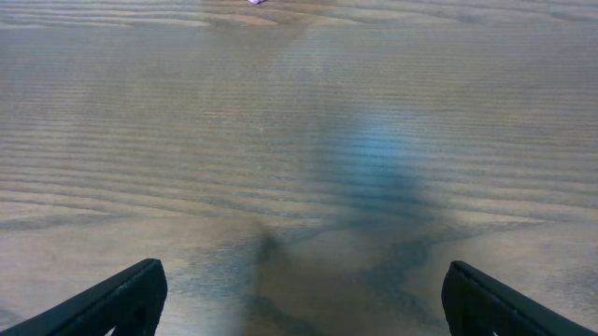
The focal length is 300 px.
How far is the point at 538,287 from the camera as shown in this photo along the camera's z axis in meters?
0.161

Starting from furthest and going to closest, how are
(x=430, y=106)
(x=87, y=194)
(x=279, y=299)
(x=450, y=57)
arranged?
(x=450, y=57) → (x=430, y=106) → (x=87, y=194) → (x=279, y=299)

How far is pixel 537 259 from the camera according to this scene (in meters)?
0.168

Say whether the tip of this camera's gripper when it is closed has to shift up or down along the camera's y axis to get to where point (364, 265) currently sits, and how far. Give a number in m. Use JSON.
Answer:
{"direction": "down", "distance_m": 0.021}

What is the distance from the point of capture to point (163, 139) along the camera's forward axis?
0.215 metres

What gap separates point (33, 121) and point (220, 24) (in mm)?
167

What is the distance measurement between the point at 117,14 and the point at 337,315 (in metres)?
0.320

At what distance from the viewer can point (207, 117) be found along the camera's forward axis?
8.75 inches

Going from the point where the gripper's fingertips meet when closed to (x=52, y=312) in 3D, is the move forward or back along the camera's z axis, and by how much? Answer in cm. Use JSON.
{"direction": "back", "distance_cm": 3.5}

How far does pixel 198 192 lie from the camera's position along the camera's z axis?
7.66 inches

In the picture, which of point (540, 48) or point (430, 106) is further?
point (540, 48)

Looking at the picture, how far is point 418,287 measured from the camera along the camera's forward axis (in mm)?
164

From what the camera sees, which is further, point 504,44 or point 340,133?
point 504,44

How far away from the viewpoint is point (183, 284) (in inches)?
6.66

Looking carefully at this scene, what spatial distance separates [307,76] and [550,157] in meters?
0.176

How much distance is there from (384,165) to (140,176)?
162mm

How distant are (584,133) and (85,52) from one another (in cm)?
39.2

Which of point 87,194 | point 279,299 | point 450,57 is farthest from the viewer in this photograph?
point 450,57

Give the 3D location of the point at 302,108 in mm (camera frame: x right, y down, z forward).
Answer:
(1, -44, 223)

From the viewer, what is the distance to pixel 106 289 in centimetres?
7.0

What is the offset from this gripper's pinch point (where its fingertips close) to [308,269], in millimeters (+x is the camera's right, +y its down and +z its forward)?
(5, 23, 75)

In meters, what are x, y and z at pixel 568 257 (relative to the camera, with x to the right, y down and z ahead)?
(0.150, 0.050, 0.168)

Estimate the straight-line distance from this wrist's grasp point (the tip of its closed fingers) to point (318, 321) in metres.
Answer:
0.079

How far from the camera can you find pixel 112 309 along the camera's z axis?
0.232 feet

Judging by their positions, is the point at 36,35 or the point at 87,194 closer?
the point at 87,194

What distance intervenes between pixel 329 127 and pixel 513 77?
14.9 centimetres

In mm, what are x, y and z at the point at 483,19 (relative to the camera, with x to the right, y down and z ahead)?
(159, -130, 261)
